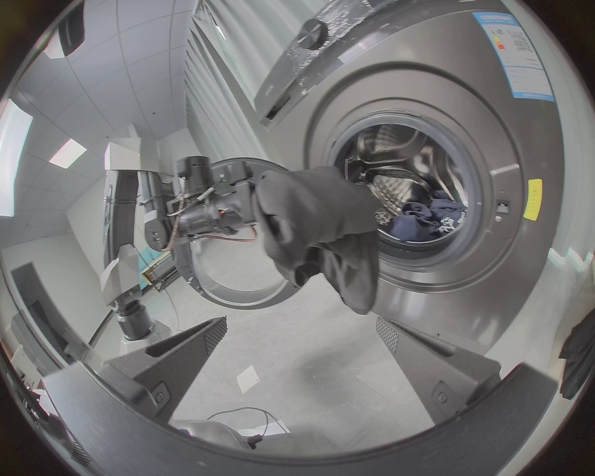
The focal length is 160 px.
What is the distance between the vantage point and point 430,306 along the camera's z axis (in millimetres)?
307

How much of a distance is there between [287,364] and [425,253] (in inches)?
23.87

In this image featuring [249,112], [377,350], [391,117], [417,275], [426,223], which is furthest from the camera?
[249,112]

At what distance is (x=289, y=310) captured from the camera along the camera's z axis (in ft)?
2.57

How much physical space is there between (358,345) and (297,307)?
1.210ft

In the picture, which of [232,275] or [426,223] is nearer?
[426,223]

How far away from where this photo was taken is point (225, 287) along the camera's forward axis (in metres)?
0.46

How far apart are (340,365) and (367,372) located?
95 mm

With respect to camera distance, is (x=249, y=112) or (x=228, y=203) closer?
(x=228, y=203)

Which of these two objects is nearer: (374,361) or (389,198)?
(374,361)

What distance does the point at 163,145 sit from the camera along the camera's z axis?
111.98 inches

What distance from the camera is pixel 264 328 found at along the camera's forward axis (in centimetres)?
73.6

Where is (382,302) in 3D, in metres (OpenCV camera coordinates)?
(0.277, 0.213, 0.471)

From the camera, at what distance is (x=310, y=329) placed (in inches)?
24.92

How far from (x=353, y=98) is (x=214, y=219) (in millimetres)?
296

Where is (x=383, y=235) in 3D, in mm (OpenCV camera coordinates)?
(238, -5, 416)

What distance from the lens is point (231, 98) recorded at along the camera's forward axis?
110.2 centimetres

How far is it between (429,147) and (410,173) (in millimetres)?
113

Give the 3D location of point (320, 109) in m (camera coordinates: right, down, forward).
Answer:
(0.044, -0.253, 0.266)

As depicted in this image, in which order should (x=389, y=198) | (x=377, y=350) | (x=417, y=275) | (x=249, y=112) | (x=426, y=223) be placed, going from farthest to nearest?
(x=249, y=112) → (x=389, y=198) → (x=377, y=350) → (x=426, y=223) → (x=417, y=275)

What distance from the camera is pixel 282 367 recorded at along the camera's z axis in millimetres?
521

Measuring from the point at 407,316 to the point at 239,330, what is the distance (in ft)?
2.66

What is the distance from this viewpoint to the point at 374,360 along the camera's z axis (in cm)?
41.2
